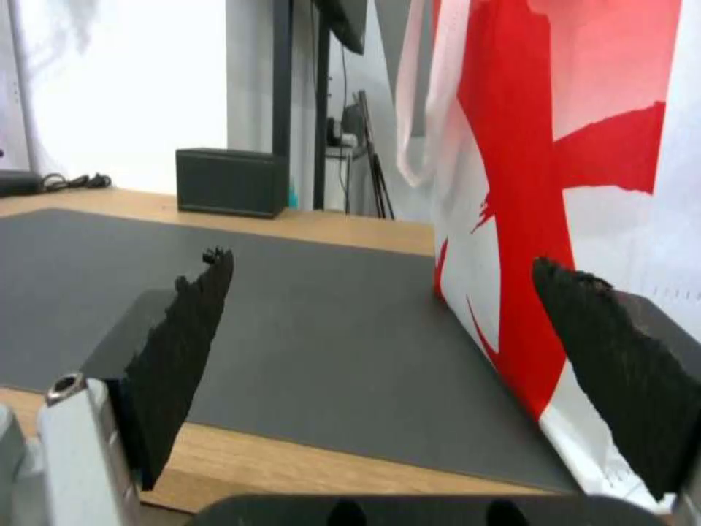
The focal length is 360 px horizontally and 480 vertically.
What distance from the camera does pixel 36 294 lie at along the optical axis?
39.8 cm

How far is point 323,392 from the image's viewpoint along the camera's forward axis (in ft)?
0.987

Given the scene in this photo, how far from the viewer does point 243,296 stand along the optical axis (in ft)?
1.423

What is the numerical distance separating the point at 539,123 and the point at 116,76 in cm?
99.0

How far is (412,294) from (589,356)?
0.377 meters

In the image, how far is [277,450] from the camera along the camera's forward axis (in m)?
0.250

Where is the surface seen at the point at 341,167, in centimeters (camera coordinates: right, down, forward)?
(-6.4, -40.8, 200.8)

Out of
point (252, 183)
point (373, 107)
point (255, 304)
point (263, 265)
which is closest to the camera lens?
point (255, 304)

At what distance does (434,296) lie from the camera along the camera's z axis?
1.563 ft

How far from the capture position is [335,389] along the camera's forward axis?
1.002 feet

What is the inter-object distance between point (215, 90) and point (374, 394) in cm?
75.3

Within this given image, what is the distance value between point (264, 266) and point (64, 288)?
0.238 m

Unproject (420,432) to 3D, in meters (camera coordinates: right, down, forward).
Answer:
(0.052, 0.097, 0.271)

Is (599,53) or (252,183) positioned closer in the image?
(599,53)

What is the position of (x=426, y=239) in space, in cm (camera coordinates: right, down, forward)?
(15.0, -3.7, 71.7)

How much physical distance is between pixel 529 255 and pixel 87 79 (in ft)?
3.469

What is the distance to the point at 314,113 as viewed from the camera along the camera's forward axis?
1.616 meters

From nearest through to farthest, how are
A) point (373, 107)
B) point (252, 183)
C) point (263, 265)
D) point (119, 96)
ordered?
point (263, 265), point (252, 183), point (119, 96), point (373, 107)

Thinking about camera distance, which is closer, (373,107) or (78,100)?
(78,100)

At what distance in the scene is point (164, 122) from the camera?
87.1 cm

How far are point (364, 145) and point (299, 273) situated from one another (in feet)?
7.364

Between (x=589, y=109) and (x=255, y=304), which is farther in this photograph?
(x=255, y=304)

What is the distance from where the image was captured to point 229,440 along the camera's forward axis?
0.253 m
